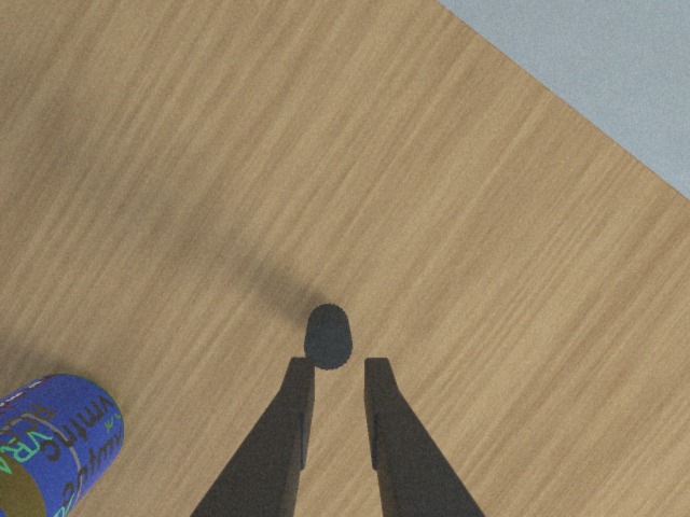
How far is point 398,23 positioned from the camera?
169 mm

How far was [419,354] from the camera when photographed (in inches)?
7.44

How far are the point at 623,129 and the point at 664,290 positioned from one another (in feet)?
1.489

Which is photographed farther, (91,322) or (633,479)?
(633,479)

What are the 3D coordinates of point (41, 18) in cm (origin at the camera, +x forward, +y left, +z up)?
(16.3, 12.5, 9.9)

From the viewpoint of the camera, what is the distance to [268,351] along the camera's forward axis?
18.6 centimetres

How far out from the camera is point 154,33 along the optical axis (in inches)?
6.51

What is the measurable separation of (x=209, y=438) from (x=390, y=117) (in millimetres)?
172

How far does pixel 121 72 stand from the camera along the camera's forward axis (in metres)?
0.167

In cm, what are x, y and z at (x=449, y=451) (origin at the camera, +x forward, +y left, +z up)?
(19.6, -5.2, -9.6)

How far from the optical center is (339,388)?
18.9cm

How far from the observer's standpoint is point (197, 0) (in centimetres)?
16.4

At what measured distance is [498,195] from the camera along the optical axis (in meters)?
0.180

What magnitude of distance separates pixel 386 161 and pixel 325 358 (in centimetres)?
8.9

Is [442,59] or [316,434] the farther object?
[316,434]

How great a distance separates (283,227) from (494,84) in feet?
0.370
